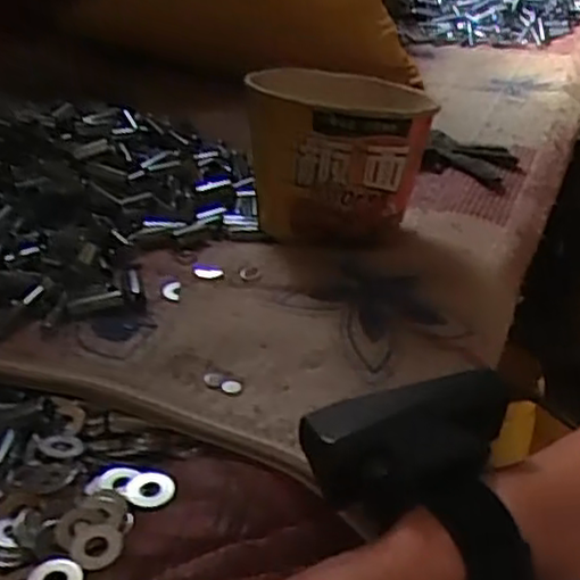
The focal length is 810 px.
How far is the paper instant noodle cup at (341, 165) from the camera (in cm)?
63.3
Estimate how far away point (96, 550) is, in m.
0.352
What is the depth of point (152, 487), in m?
0.386
